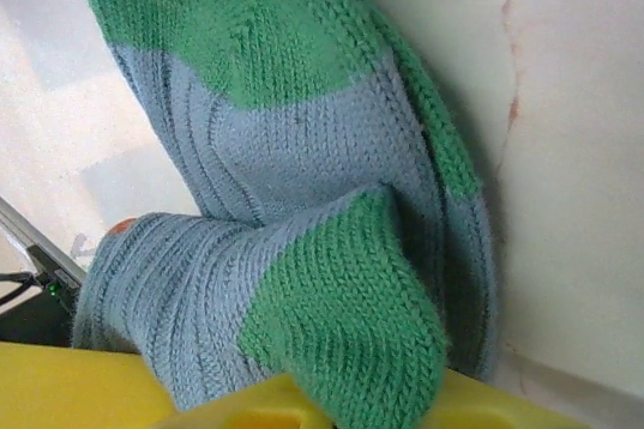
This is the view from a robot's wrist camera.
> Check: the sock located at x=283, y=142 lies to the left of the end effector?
yes
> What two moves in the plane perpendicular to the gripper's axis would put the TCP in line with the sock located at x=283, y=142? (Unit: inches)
0.7 inches left, 1.7 inches up
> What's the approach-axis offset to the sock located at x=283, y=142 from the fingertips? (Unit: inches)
0.7 inches
